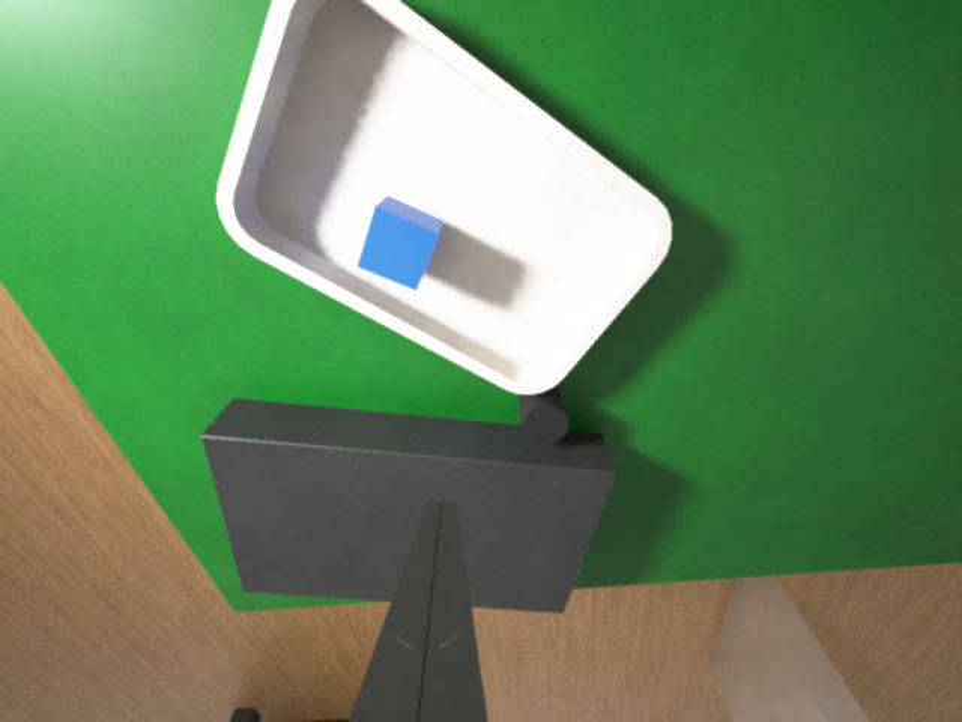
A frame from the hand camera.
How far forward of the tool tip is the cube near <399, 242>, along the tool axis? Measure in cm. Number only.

10.3

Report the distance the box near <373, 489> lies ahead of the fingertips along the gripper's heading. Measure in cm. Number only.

9.6

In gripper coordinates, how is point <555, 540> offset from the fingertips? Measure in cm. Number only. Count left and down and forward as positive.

(-6.3, 14.6, 9.3)

